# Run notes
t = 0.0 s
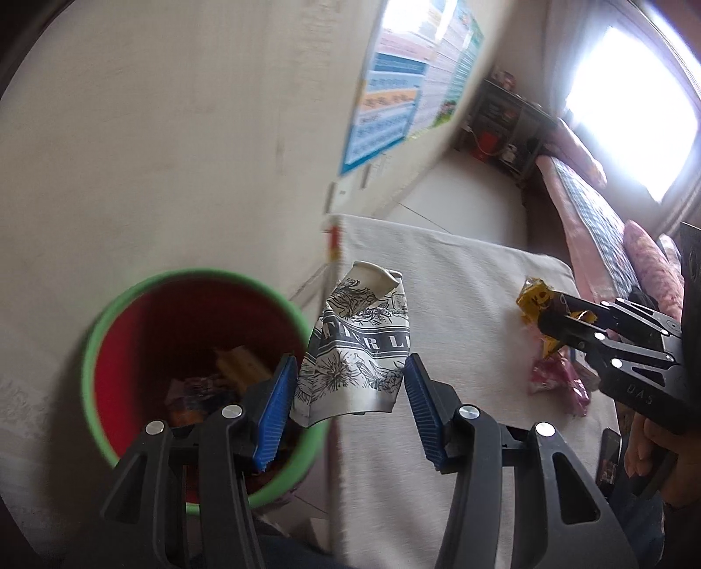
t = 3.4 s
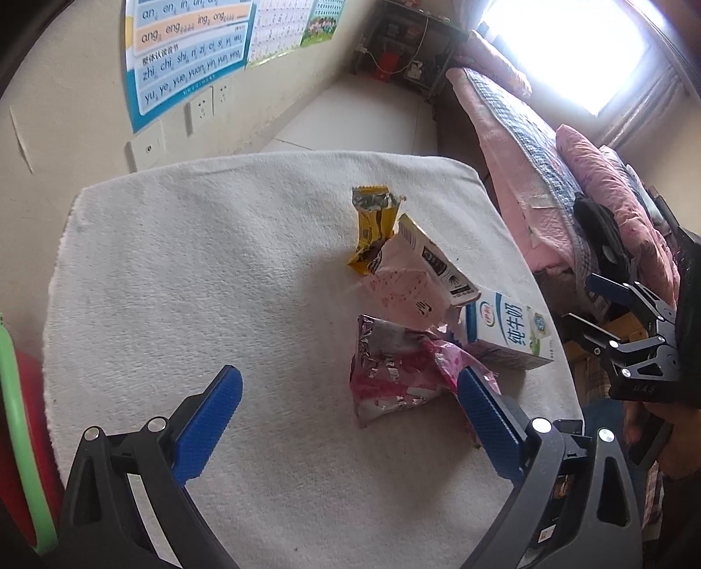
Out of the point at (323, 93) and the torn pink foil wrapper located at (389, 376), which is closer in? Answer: In the depth comparison of the point at (323, 93) and the torn pink foil wrapper located at (389, 376), the closer one is the torn pink foil wrapper located at (389, 376).
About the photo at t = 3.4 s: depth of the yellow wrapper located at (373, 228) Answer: As far as I can tell, the yellow wrapper located at (373, 228) is 20.4 cm from the camera.
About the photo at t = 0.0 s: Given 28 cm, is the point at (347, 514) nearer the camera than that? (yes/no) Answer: yes
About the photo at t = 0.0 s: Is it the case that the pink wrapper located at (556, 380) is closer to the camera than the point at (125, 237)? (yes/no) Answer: no
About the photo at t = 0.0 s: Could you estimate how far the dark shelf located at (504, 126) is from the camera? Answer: From where the picture was taken, the dark shelf located at (504, 126) is about 170.1 cm away.
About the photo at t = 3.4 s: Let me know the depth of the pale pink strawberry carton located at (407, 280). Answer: Measured from the camera, the pale pink strawberry carton located at (407, 280) is 17.9 cm away.
